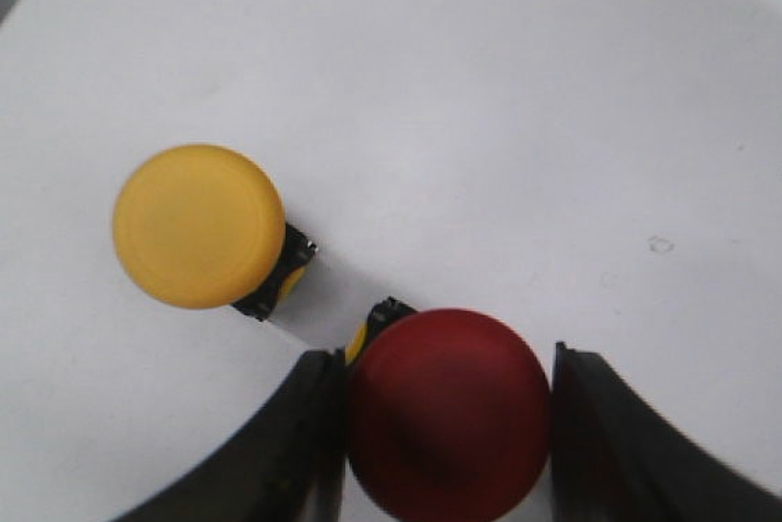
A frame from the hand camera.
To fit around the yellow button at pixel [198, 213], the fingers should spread 3.8cm.
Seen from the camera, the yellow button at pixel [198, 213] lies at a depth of 15.8cm.
